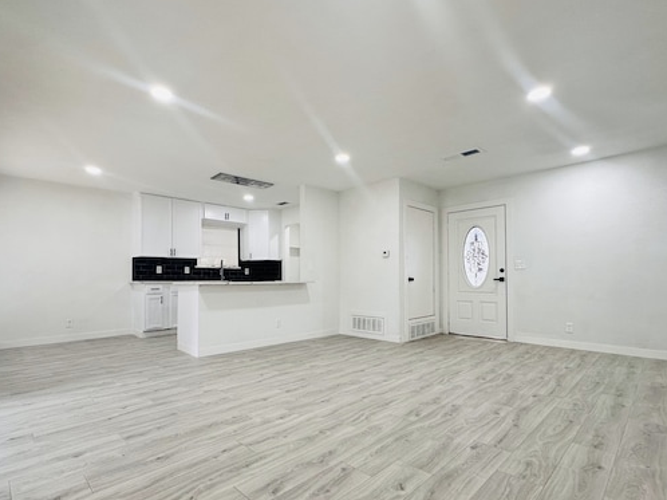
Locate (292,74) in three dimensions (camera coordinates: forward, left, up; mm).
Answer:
(2827, 319, 1335)

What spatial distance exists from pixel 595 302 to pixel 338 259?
3.83 meters

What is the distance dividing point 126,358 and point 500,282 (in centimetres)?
548

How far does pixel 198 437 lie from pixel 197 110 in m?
2.80

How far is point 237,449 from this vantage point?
2039mm

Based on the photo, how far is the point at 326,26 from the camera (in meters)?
2.31

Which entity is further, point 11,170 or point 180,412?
point 11,170

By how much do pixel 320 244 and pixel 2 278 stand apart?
4.86 metres

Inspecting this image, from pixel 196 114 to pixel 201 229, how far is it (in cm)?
432

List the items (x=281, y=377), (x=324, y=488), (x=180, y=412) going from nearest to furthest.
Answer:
1. (x=324, y=488)
2. (x=180, y=412)
3. (x=281, y=377)

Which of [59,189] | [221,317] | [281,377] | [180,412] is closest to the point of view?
[180,412]

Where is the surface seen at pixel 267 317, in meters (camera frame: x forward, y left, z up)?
(5.34, 1.02, -1.04)

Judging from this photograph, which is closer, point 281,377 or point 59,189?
point 281,377

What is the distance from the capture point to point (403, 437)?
2199 millimetres

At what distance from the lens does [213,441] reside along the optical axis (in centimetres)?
214

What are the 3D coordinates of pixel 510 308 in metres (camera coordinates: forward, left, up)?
(5.43, -2.71, -0.92)

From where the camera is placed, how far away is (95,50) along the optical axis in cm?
249

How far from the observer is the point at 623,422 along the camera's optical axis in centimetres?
244

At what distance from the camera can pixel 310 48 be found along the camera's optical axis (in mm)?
2530

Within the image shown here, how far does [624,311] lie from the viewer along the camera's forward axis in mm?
4516

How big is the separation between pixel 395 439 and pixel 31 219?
20.8ft

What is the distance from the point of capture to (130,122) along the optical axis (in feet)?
11.9

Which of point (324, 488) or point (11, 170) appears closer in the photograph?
point (324, 488)
